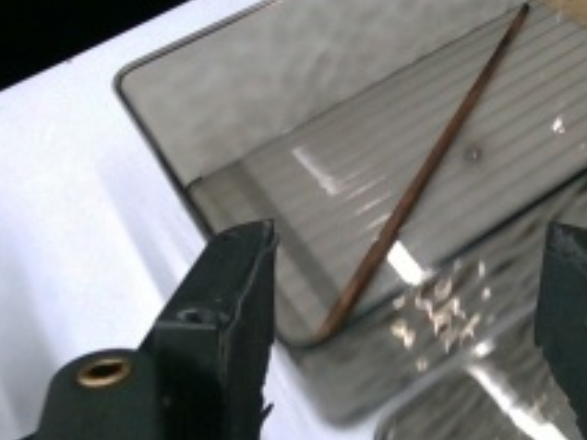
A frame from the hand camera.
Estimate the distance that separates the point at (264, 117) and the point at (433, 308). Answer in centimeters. 15.9cm
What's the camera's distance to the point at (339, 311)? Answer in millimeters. 252mm
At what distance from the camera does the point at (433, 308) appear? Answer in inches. 7.3in
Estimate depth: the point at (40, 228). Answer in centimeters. 31.9cm
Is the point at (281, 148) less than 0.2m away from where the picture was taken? no
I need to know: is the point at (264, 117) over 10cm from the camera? yes
